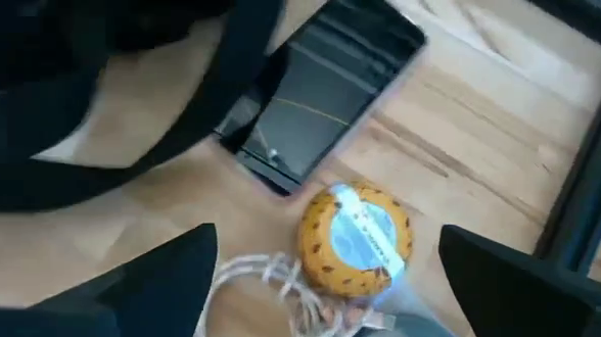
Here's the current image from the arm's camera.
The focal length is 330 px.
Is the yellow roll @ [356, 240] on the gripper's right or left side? Pretty sure it's right.
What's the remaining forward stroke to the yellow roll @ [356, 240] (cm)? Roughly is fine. About 5 cm.
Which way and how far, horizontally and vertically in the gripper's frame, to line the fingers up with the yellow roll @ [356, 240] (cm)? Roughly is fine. You'd move 2 cm to the right and 3 cm down.
